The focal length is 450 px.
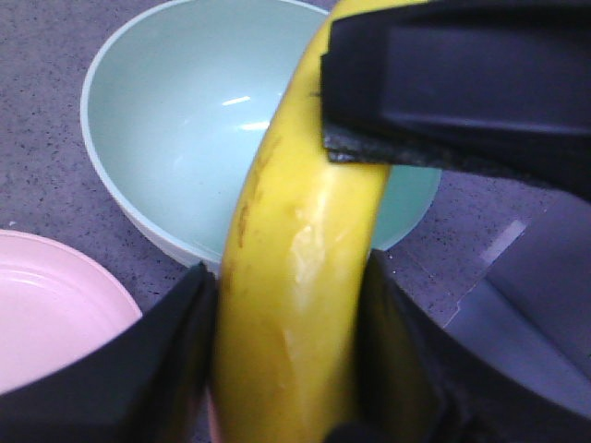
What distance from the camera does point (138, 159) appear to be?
27.6cm

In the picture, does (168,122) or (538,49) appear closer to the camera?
(538,49)

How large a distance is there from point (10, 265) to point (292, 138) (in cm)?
21.7

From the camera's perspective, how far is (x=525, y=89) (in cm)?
8.9

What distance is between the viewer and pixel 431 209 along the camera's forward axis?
35.4 centimetres

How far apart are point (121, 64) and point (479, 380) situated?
0.808 feet

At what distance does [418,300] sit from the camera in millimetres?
311

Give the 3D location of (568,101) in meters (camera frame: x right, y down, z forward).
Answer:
(0.052, -0.019, 0.087)

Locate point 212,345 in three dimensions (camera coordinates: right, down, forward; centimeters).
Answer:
(-2.1, 3.7, 11.6)

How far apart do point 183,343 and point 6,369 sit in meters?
0.202

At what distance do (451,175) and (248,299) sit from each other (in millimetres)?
306

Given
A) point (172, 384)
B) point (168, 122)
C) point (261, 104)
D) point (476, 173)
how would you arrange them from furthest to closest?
point (261, 104) → point (168, 122) → point (476, 173) → point (172, 384)

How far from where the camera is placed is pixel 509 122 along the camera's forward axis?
91 millimetres

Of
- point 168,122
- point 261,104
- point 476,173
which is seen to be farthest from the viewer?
point 261,104

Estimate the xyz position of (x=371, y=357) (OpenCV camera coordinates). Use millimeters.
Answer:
(18, 37, 107)

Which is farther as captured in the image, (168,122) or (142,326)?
(168,122)

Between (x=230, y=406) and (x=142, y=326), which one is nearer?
(x=142, y=326)

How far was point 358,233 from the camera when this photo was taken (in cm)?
11.2

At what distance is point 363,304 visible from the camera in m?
0.118

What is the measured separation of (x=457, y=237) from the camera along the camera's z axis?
13.55 inches

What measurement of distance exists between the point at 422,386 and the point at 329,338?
3.1 cm

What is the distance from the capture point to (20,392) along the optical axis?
66mm
